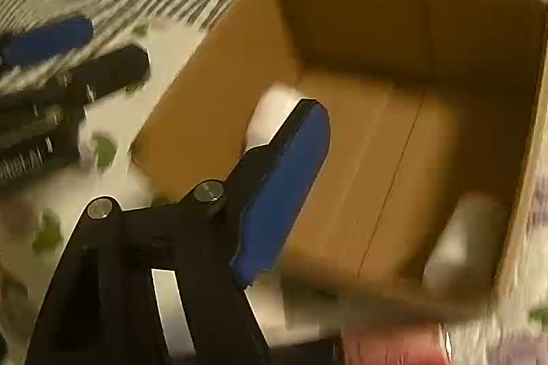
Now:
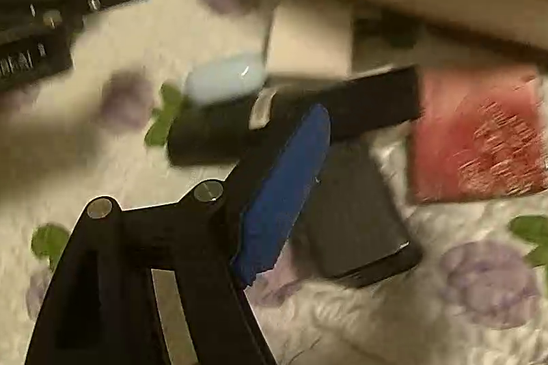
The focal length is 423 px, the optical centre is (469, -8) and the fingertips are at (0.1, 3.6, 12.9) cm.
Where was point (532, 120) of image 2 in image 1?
out of view
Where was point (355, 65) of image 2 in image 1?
[290, 323]
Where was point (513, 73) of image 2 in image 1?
[425, 333]
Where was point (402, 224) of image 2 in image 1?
out of view
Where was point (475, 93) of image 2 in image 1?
[393, 352]
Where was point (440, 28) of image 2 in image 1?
[356, 286]
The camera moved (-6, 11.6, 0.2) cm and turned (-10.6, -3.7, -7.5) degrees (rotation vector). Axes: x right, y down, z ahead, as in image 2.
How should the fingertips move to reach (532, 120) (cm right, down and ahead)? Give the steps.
In image 1: out of view, so can't triangulate
Depth by eye ≈ 20.4 cm
Right of the camera ≈ 3.2 cm
Down from the camera ≈ 6.4 cm
Offset = (right, down, depth) - fingertips = (3.2, 6.4, 20.4) - (0.1, 3.6, 12.9) = (3.1, 2.8, 7.5) cm
Between the fingers? no
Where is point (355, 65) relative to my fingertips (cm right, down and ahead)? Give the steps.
In image 1: (290, 323)
Lens distortion: too large to triangulate
Depth by eye ≈ 24.0 cm
Right of the camera ≈ -6.7 cm
Down from the camera ≈ 4.3 cm
Offset = (right, down, depth) - fingertips = (-6.7, 4.3, 24.0) - (0.1, 3.6, 12.9) = (-6.8, 0.7, 11.1) cm
Between the fingers? no
